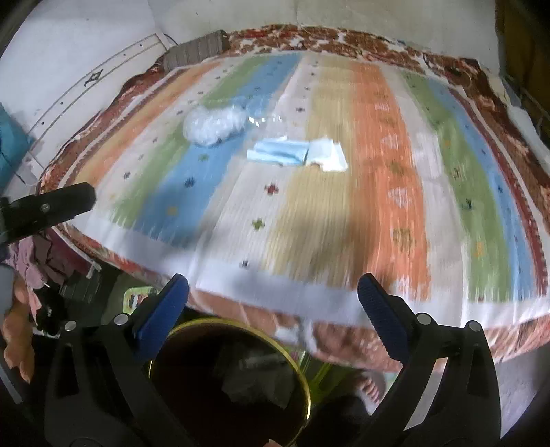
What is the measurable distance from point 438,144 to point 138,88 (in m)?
1.196

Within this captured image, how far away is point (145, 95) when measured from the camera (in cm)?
67.9

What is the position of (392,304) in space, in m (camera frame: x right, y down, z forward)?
(0.052, 0.038, 0.076)

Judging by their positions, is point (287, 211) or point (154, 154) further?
point (154, 154)

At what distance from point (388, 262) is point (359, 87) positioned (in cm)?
47.6

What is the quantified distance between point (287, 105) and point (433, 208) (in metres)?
0.360

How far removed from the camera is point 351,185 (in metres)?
0.289

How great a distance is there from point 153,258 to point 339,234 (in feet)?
0.838

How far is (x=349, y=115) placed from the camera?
383 mm

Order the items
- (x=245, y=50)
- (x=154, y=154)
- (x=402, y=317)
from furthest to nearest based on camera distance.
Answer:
(x=245, y=50) → (x=154, y=154) → (x=402, y=317)

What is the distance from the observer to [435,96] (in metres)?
0.441

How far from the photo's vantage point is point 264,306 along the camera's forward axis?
0.733ft

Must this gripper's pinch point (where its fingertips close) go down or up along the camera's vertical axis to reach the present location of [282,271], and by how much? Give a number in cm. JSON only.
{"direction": "down", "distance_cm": 2.4}

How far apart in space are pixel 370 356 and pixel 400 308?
0.644 ft

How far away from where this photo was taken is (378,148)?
32.5cm

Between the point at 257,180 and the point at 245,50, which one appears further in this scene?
the point at 245,50

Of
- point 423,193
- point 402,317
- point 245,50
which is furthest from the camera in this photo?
point 245,50

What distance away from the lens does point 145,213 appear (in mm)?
307

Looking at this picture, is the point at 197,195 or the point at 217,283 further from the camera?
the point at 197,195

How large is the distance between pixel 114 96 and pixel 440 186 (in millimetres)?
1330

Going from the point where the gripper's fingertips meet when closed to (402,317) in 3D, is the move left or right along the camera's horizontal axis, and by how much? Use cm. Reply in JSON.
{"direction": "right", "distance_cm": 5.1}

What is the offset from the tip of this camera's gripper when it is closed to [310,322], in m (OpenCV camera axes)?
(0.041, 0.080, 0.082)

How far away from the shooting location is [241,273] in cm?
23.9

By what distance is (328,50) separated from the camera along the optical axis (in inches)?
25.51

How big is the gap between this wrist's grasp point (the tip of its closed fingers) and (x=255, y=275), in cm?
11.2

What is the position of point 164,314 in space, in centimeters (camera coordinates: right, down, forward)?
(-4.8, 4.3, 7.8)

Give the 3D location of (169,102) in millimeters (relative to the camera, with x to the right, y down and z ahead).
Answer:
(-338, -378, 557)
